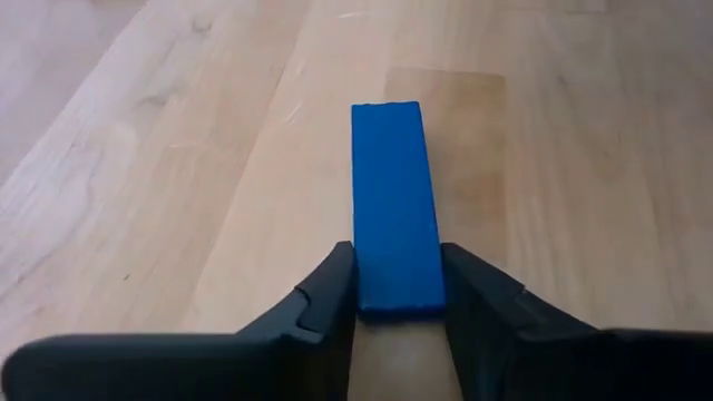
What distance separates the spot at x=126, y=125 from the camera (metres)? Just the number.
0.15

Check which of the long blue block at x=389, y=191 and the spot at x=579, y=60 is farther from the camera.
spot at x=579, y=60

Need the camera-distance difference: the spot at x=691, y=170 minus the spot at x=541, y=331. (Unit: metres) Just the number.
0.06

Is the spot at x=652, y=150 or the spot at x=428, y=367 the nearer one?
spot at x=428, y=367

